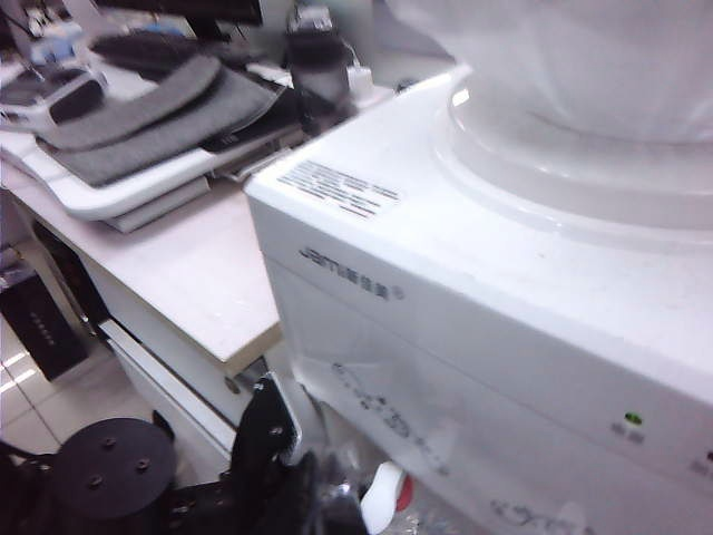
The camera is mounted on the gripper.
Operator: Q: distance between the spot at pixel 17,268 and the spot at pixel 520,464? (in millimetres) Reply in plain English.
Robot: Measured in 3D, the distance from the spot at pixel 17,268 to the spot at pixel 520,464 is 1744 millimetres.
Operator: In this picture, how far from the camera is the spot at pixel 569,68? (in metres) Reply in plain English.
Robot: The camera sees the spot at pixel 569,68 at a depth of 0.171 metres.
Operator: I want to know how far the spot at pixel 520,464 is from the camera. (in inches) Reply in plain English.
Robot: The spot at pixel 520,464 lies at roughly 8.4 inches from the camera.
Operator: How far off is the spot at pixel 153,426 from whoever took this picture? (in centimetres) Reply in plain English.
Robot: In this image, the depth of the spot at pixel 153,426 is roughly 29.4 centimetres.
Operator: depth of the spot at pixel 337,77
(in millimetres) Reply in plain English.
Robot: The spot at pixel 337,77 has a depth from the camera of 629 millimetres.
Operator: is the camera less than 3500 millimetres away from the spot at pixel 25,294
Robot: Yes
